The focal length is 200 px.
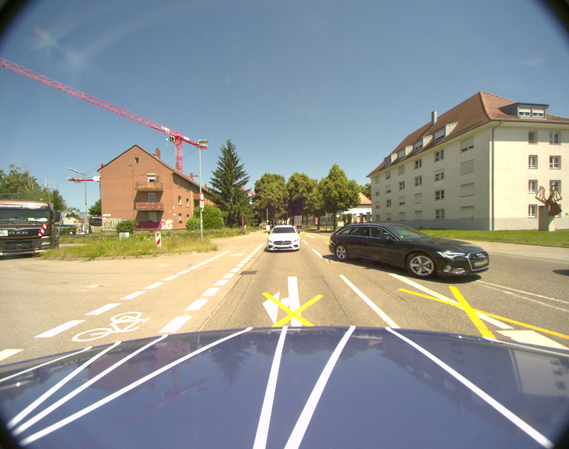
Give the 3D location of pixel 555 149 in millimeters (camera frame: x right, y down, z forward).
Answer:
(29704, -8482, 22026)

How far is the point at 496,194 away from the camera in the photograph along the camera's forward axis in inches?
836

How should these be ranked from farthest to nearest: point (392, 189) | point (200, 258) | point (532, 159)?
point (392, 189), point (532, 159), point (200, 258)

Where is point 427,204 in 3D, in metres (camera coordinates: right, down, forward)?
(21.09, -3.39, 29.71)

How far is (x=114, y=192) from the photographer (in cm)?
2760

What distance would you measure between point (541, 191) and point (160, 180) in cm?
4670

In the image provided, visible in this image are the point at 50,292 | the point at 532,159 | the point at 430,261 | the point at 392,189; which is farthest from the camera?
the point at 392,189

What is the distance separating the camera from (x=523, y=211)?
2172 cm

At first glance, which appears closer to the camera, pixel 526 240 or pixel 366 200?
pixel 526 240

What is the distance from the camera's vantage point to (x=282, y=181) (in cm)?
6151

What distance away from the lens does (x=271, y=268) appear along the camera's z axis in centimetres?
751

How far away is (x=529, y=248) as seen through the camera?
10.9 m

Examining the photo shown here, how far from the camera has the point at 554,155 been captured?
22.1m

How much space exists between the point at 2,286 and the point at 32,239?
7.34 m

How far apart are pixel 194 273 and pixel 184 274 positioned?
12.3 inches

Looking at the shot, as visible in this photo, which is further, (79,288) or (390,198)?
(390,198)

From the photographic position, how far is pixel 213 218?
3299cm

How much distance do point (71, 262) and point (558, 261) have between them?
70.4 feet

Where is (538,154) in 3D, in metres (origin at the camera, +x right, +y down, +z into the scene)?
(27.58, -7.87, 21.78)

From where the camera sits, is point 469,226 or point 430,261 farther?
point 469,226

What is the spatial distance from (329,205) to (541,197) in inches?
924

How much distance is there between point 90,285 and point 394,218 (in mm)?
40960

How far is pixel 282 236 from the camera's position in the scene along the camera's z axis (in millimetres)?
11251
